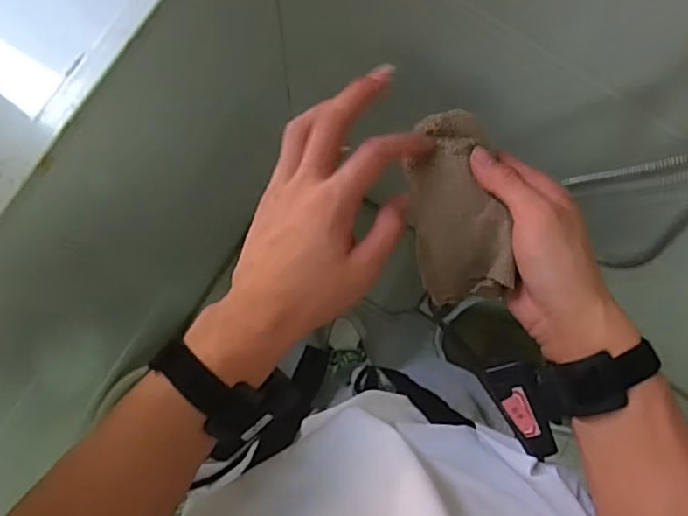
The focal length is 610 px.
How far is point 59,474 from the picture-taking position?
0.349m

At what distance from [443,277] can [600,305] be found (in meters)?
0.107

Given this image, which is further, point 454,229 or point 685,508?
point 454,229

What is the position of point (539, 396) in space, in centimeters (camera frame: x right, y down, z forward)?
(13.2, 9.3, 40.6)

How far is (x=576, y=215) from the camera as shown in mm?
395

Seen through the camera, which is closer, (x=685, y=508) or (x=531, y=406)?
(x=685, y=508)

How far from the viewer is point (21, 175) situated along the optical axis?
54.0cm

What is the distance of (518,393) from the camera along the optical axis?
405 millimetres

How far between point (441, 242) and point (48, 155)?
1.135 ft

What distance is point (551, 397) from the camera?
40.0cm

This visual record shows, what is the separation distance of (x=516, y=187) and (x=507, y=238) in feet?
0.117

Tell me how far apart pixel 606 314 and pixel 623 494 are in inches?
4.42

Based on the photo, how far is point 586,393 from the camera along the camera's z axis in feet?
1.247

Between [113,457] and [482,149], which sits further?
[482,149]

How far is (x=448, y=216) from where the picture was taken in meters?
0.420

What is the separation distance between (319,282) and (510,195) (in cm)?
13.6

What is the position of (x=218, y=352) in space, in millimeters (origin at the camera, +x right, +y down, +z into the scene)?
(-75, 57, 372)

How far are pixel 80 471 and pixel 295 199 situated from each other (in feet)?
0.647

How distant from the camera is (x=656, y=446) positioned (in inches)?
14.26

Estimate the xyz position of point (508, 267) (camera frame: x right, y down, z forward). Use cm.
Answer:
(11.1, 0.6, 41.0)

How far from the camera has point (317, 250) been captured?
1.243 feet
